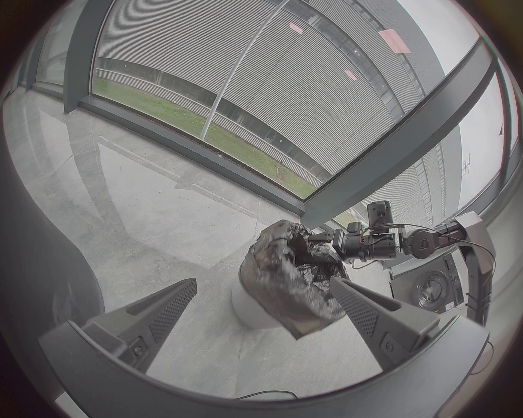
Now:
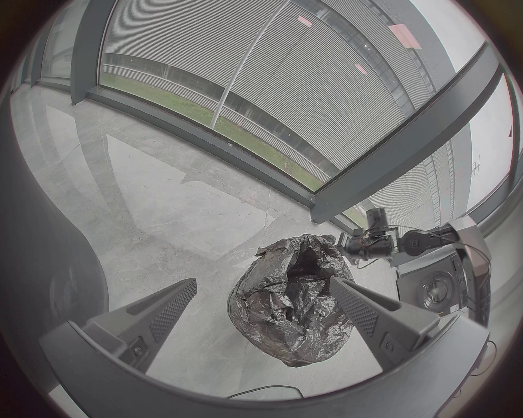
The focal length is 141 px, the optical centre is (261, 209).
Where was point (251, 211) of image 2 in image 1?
[241, 222]
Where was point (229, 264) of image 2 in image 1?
[220, 274]
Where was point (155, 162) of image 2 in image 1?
[146, 174]
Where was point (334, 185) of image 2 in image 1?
[324, 191]
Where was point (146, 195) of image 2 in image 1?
[138, 208]
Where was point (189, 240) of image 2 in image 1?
[181, 252]
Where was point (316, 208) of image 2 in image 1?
[306, 215]
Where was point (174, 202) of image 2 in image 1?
[165, 214]
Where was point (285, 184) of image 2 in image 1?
[275, 193]
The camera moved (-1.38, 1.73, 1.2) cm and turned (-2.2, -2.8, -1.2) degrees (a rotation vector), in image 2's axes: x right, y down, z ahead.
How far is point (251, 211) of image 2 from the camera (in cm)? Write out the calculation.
Match in image 1: (241, 222)
Lens distortion: small
Without the rotation = (241, 222) rotated by (2.2, 2.8, 1.2) degrees = (248, 216)
Parallax in y = 216 - 211 = 5 px, too small to triangulate
Estimated depth ≈ 53.4 cm
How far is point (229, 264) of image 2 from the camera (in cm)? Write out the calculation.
Match in image 1: (220, 274)
Lens distortion: too large to triangulate
Estimated depth ≈ 39.3 cm
